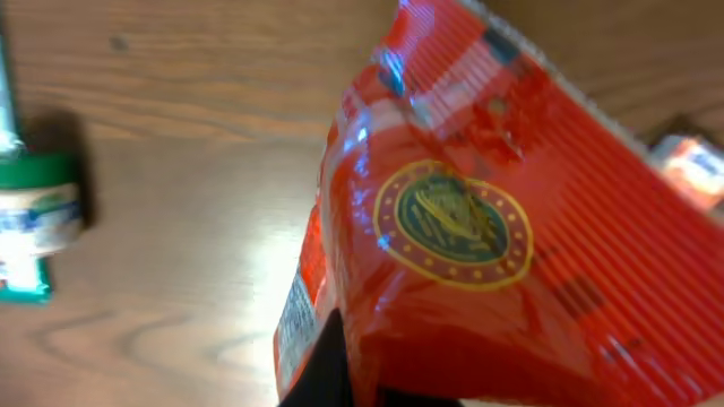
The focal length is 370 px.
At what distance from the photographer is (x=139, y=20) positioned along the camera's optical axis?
1.017 feet

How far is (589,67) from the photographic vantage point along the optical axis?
0.288 metres

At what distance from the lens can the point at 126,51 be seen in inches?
12.50

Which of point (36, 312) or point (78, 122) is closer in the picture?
point (78, 122)

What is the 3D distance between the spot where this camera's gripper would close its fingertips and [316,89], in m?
0.255

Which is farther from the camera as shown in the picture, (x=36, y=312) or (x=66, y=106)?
(x=36, y=312)

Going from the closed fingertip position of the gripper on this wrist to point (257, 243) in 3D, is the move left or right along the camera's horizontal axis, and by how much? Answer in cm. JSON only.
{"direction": "left", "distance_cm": 9.6}

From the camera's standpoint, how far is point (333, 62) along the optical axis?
0.998 feet

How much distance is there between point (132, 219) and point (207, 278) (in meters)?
0.092

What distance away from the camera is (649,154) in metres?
0.299

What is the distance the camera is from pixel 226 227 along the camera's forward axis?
0.349 metres

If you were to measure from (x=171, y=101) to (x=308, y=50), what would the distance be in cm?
13.1

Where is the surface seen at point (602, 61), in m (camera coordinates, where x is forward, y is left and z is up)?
(0.286, -0.192, 0.111)

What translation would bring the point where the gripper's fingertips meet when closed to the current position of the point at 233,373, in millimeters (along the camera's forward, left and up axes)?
(294, 133, -148)

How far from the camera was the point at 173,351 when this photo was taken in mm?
389

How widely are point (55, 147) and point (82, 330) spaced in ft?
0.649

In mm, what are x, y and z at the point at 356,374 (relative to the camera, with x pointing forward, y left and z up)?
(62, 0, -29)

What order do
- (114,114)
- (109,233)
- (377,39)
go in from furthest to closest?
(109,233)
(114,114)
(377,39)

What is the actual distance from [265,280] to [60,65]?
0.881 feet

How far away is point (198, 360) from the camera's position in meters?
0.389

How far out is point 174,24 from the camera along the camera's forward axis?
30.8 centimetres

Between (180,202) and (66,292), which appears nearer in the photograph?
(180,202)

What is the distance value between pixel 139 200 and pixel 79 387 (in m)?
0.245

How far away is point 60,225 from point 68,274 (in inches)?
3.79

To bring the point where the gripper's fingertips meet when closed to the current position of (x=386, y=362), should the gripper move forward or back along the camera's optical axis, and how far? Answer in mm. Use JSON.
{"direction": "back", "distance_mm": 31}

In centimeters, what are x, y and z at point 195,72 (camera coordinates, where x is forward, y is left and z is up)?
(31.7, 14.2, 11.2)

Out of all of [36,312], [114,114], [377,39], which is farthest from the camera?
[36,312]
